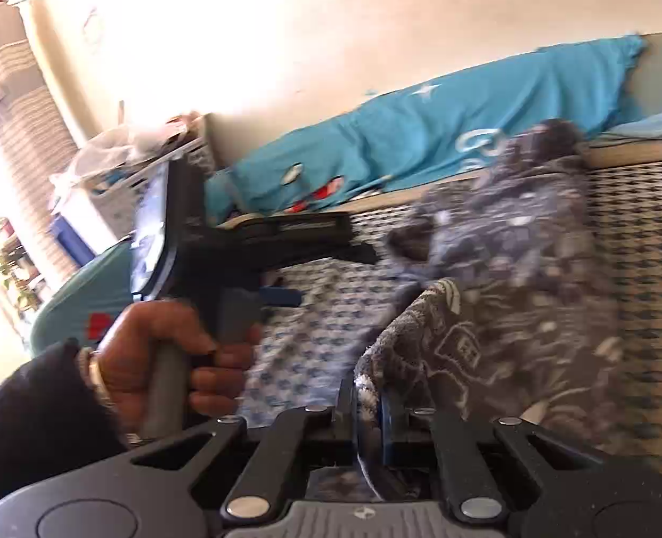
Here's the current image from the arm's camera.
Give the depth of the spot at <114, 426> relative to the camera.

Looks like 203 millimetres.

Give the depth of the spot at <142, 129> relative to the camera.

Looks like 814 millimetres.

Give the depth of the spot at <109, 98> relative to the camera.

Looks like 1164 millimetres.

Give the depth of the spot at <426, 201> relative to the camera.

Looks like 445 millimetres.

Give the depth of the spot at <292, 151> relative to the camera.

Looks like 788 millimetres.

Give the depth of the spot at <466, 119> relative to the camera.

Looks like 554 millimetres.

The spot at <185, 189> — depth?

Roughly 246 millimetres.

